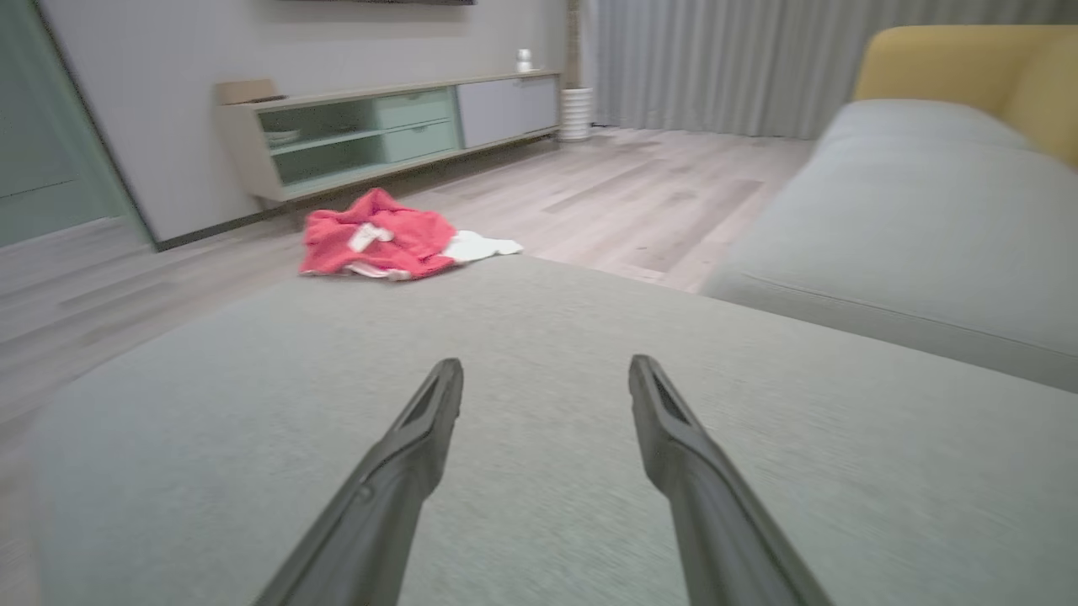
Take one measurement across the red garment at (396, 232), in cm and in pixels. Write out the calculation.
True size ≈ 18.8 cm
Edge pixels: (306, 228), (453, 235)
Size in the image = √((453 - 306)² + (235 - 228)²) = 147 px
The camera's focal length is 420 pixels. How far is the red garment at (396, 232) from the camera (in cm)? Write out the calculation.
Depth = focal length · true size / size in the image = 420 · 18.8 / 147 = 53.7 cm
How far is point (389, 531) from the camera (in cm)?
6.6
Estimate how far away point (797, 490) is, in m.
0.21
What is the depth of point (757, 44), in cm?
286.2
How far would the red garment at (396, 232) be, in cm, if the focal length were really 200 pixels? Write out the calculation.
Depth = focal length · true size / size in the image = 200 · 18.8 / 147 = 25.6 cm
